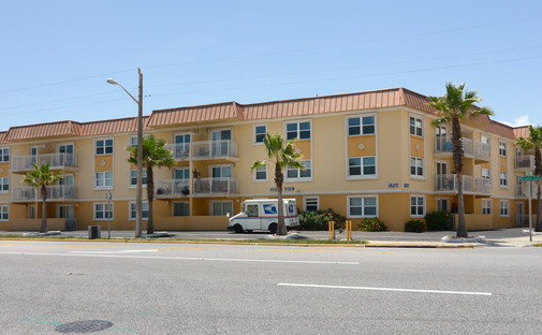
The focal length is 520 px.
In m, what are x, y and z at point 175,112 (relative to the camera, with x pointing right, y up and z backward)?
(-7.73, 4.47, -42.56)

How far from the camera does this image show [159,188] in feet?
139

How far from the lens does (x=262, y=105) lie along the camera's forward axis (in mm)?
39992

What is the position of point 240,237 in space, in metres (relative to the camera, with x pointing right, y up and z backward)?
(-1.66, -3.89, -28.83)

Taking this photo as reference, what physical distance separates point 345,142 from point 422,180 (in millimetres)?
6061

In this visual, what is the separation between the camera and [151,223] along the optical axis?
33.8 meters

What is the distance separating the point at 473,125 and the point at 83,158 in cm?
3386

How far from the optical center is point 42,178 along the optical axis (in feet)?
139

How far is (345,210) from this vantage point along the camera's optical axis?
3653 centimetres

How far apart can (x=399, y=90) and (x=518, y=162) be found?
2051cm

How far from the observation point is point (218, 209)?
137ft

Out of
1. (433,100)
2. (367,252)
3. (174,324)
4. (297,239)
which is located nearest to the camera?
(174,324)

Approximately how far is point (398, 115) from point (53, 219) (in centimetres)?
3088

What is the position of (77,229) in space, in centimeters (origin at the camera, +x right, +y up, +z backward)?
(-1741, -557, -4712)

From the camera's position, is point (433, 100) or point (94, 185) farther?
point (94, 185)

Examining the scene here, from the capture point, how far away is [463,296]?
7783 mm

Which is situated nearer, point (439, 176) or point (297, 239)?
point (297, 239)

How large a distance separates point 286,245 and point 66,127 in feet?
106

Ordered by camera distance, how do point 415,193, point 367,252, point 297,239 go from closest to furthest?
point 367,252 → point 297,239 → point 415,193

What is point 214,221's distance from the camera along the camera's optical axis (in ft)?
128

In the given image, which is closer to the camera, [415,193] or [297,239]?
[297,239]

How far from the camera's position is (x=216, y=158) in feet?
131

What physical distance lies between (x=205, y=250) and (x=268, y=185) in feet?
71.9
